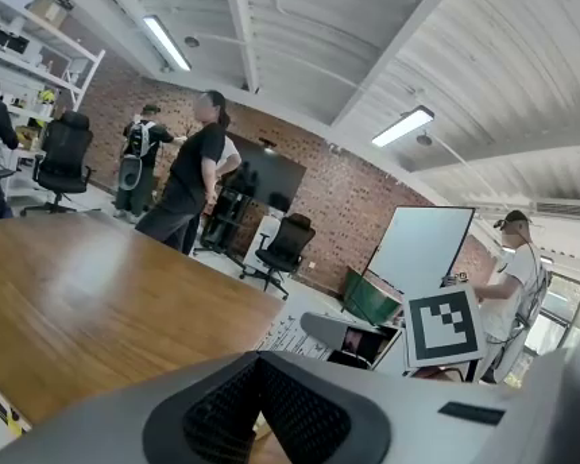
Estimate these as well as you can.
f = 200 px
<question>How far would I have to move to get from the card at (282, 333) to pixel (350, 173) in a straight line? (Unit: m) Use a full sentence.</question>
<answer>Taking depth into account, the card at (282, 333) and pixel (350, 173) are 3.73 m apart.</answer>
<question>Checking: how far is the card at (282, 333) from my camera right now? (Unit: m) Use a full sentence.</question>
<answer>The camera's distance to the card at (282, 333) comes out to 0.26 m.</answer>
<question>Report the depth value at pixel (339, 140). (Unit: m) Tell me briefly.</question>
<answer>The range from the camera to pixel (339, 140) is 3.52 m.</answer>
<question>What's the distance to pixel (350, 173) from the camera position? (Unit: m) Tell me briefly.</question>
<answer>From the lens, pixel (350, 173) is about 3.62 m away.</answer>
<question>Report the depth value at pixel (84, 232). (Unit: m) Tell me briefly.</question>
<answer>In camera coordinates, pixel (84, 232) has a depth of 0.42 m.</answer>
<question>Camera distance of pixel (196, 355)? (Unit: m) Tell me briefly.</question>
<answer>The camera depth at pixel (196, 355) is 0.29 m.</answer>
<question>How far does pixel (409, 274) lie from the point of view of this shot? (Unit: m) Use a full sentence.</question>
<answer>As far as I can tell, pixel (409, 274) is 1.75 m from the camera.</answer>
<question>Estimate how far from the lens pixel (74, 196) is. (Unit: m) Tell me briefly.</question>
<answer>Pixel (74, 196) lies at roughly 2.08 m from the camera.</answer>
